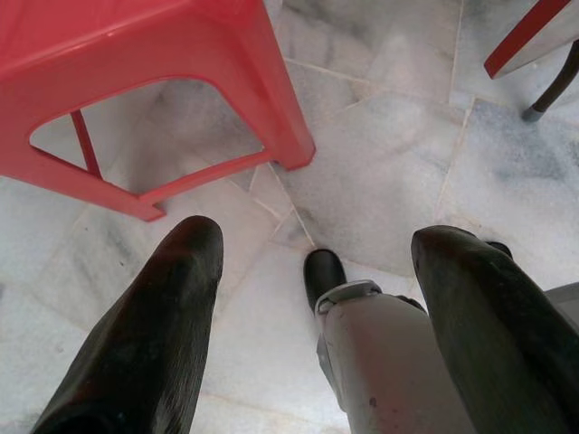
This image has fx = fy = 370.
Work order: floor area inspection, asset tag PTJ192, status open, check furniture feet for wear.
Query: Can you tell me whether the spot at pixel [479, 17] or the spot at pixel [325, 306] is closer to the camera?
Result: The spot at pixel [325, 306].
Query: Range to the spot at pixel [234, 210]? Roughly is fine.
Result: 64 centimetres.
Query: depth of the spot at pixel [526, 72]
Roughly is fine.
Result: 63 centimetres.
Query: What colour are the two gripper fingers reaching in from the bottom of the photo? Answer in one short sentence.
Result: The gripper fingers are black.
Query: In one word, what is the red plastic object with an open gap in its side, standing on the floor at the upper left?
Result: Stool
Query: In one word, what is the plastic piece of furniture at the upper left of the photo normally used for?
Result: Sitting
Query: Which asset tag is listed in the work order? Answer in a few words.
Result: Asset tag PTJ192
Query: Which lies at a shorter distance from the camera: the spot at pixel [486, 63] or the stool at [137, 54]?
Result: The stool at [137, 54].
